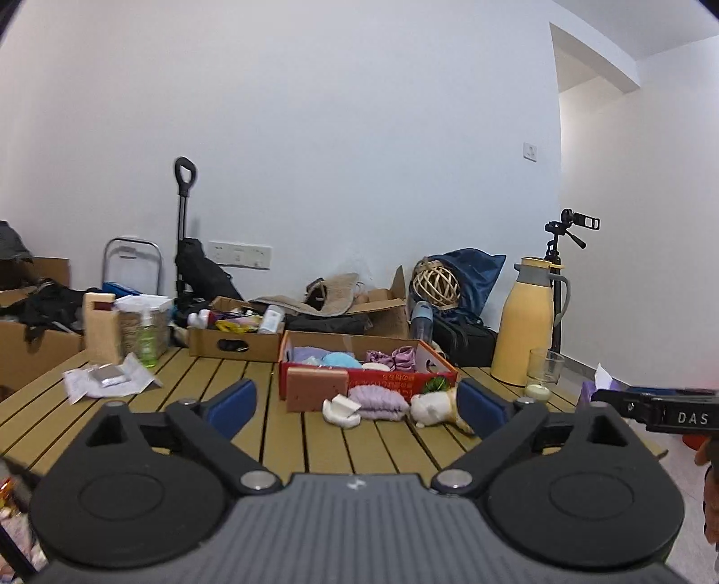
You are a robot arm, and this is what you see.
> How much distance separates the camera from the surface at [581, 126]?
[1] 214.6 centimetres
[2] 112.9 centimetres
1
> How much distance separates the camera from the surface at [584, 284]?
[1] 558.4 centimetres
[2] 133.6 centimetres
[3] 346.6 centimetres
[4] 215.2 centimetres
4
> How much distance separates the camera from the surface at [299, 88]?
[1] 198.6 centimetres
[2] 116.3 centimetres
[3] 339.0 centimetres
2
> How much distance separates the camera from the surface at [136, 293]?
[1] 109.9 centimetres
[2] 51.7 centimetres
1
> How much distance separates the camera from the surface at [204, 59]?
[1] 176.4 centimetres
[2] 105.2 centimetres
2
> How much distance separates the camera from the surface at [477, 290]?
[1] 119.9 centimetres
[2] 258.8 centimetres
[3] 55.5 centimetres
1
